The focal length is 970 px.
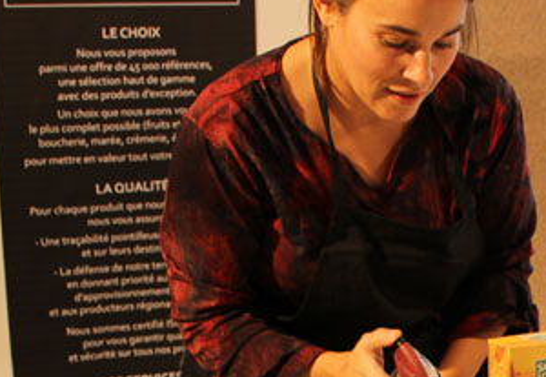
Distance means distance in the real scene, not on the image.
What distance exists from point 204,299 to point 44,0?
1.16 m

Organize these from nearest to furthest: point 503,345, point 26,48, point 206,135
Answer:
1. point 503,345
2. point 206,135
3. point 26,48

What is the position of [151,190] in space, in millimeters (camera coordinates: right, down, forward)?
(-313, 5, 2492)

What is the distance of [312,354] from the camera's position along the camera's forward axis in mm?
1416

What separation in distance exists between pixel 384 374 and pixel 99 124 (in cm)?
135

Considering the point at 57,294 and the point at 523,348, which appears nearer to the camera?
the point at 523,348

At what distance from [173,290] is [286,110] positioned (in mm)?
340

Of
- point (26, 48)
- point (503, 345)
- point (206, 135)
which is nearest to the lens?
point (503, 345)

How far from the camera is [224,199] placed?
1.49 m

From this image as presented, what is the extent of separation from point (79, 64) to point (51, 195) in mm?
334

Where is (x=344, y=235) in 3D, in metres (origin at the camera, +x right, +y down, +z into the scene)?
(0.11, 0.07, 1.53)

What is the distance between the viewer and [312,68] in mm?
1564

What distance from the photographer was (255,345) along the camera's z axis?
4.74 ft

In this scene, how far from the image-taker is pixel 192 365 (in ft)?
5.73

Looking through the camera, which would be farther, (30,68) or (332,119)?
(30,68)

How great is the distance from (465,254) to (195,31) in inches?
45.4

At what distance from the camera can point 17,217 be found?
240 centimetres

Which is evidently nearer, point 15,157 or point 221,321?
point 221,321

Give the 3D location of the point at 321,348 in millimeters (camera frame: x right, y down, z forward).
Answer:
(73, 245, 1471)

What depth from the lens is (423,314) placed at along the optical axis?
63.9 inches

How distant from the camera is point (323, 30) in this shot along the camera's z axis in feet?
5.04

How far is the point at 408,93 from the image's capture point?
1414mm

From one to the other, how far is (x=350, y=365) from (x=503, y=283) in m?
0.39
